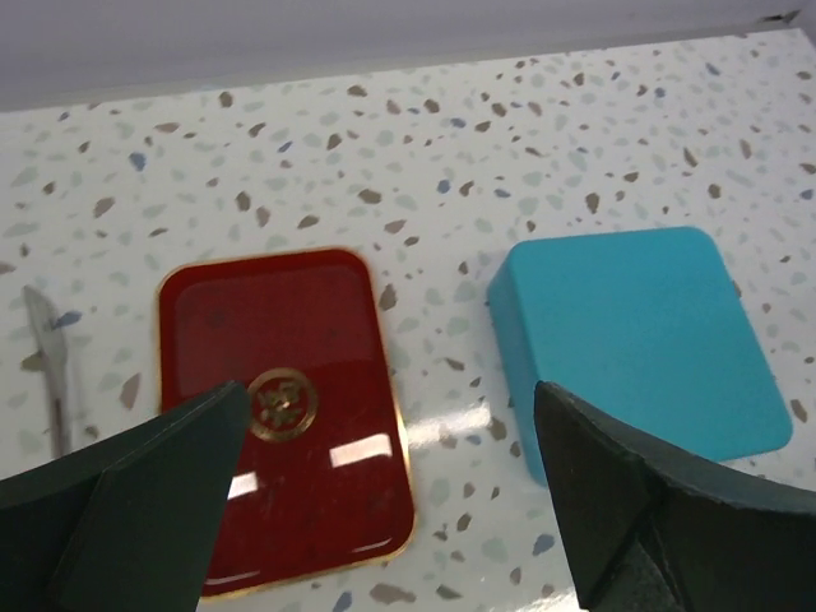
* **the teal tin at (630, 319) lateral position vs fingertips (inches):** right by 6.5
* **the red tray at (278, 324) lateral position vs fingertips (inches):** left by 4.0
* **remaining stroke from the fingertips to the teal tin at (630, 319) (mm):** 154
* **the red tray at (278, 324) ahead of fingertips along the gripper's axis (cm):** 17.7
